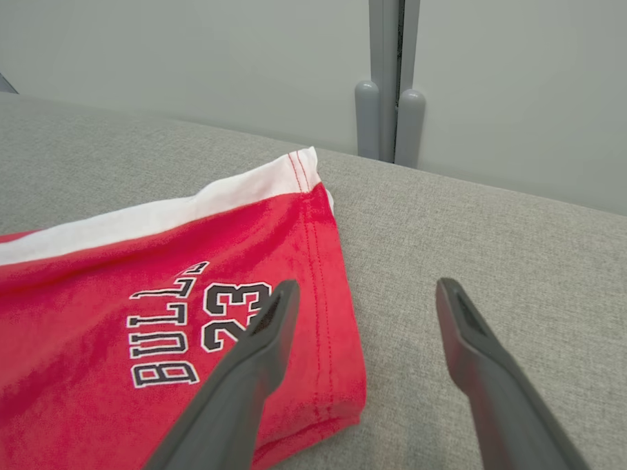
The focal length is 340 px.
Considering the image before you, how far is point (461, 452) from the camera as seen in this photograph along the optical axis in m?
0.14

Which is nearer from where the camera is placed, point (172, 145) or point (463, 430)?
point (463, 430)

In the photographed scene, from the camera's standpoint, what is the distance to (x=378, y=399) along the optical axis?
0.530ft

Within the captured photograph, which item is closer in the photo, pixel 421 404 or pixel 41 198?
pixel 421 404

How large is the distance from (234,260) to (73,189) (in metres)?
0.17

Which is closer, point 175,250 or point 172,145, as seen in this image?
point 175,250

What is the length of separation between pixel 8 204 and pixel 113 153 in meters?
0.08

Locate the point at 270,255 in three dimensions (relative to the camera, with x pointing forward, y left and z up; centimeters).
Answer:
(18.6, 2.2, -1.1)

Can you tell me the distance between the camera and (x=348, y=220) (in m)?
0.23

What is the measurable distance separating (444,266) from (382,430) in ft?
0.31

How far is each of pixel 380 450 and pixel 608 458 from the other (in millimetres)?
106

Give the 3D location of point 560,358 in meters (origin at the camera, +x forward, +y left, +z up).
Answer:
(0.161, -0.127, -0.065)

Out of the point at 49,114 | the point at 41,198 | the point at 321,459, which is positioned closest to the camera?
the point at 321,459

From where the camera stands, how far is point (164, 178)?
27.4 cm

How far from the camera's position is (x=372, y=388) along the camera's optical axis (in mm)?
164

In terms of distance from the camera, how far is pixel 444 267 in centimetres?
19.4

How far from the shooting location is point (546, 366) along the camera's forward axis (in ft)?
0.52

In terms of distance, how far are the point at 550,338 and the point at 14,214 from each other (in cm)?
34.9

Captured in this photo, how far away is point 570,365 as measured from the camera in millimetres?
159

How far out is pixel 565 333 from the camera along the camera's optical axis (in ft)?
0.55

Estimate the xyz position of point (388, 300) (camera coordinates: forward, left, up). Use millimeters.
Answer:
(192, -43, -38)

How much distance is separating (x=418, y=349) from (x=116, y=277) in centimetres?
15.6

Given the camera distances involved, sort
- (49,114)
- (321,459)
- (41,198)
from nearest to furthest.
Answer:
1. (321,459)
2. (41,198)
3. (49,114)
